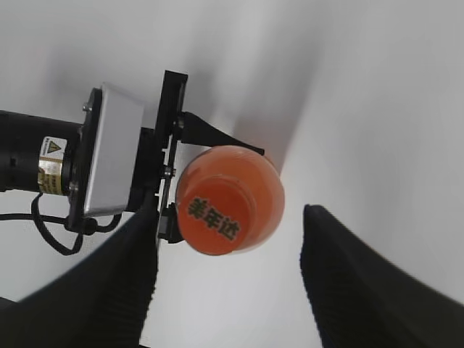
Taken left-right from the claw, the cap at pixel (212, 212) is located 7 millimetres left.
